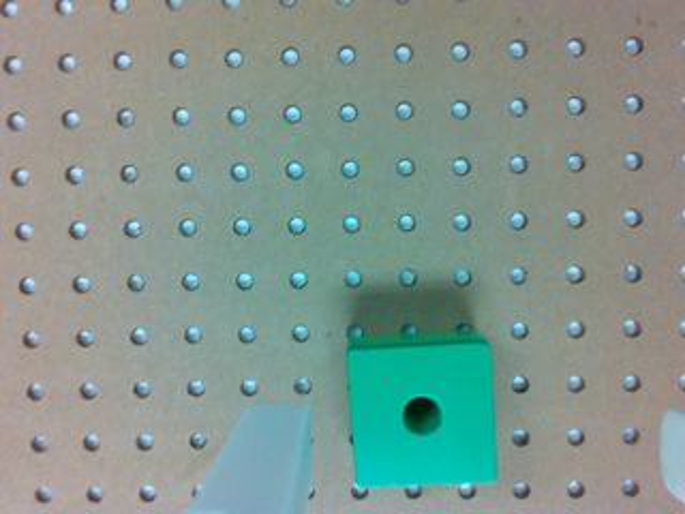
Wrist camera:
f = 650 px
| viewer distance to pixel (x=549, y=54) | 29.0 centimetres |
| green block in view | yes |
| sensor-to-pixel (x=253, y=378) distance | 30.6 centimetres |
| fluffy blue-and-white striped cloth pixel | not in frame |
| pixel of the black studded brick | not in the image |
